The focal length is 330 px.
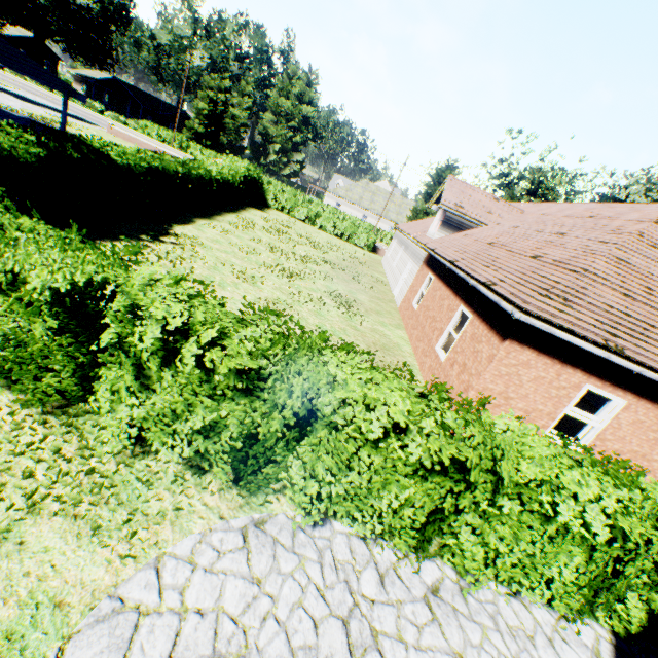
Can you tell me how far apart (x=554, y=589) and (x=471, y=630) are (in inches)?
48.6

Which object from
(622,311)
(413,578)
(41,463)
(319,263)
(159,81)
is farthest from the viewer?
(159,81)

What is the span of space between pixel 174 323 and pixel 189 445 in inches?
75.1

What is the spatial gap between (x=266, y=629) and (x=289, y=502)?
4.56 feet

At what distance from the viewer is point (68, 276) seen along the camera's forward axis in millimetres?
3605

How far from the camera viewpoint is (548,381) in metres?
7.31

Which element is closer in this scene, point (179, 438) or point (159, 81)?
point (179, 438)

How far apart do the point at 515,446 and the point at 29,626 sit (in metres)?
5.12

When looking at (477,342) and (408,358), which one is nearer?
(477,342)

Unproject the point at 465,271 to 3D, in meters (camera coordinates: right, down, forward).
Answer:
(4.20, -1.76, 10.14)

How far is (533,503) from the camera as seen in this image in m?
4.11

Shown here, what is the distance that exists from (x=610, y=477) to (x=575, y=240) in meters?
7.77

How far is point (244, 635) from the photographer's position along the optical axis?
10.4ft

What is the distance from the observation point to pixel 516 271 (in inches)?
341

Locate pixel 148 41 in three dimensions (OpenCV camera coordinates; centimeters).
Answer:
(-3467, -5522, 6322)

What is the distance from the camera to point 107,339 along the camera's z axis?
144 inches

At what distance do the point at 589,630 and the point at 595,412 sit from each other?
44.3 feet

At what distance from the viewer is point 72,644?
2.70 m

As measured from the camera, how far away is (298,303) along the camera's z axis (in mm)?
11977

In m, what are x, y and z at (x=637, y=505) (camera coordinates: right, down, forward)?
(3.94, 2.25, 4.20)

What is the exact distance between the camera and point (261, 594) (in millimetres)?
3541

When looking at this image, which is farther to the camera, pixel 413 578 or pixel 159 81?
pixel 159 81

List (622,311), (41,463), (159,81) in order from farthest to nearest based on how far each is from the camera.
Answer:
(159,81), (622,311), (41,463)
